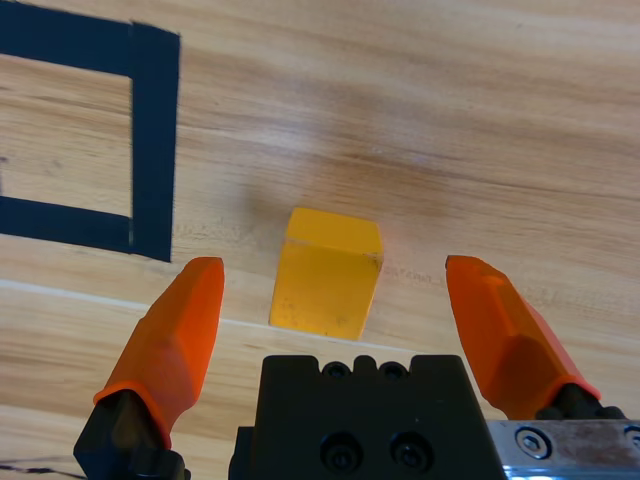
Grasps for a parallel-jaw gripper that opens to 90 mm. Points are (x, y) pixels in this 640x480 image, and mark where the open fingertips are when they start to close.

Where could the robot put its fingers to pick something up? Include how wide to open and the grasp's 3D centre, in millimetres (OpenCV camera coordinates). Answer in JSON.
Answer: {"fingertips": [[258, 246], [390, 271]], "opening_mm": 61, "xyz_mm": [2, 5, 179]}

